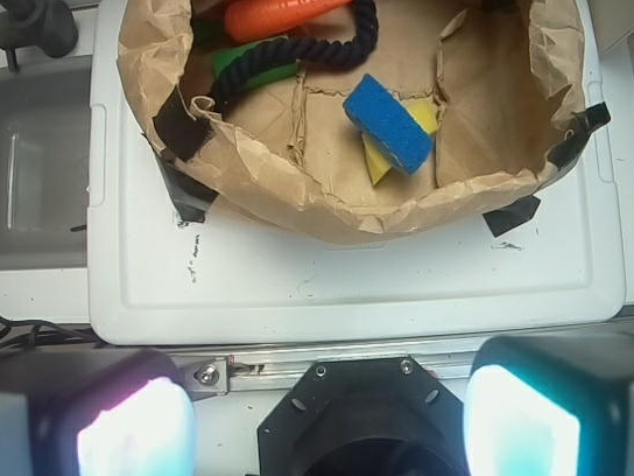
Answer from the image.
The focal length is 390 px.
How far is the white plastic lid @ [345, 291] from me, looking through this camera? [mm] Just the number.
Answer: 282
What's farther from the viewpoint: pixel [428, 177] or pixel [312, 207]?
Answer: pixel [428, 177]
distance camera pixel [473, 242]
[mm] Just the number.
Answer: 284
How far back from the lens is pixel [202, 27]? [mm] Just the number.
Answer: 284
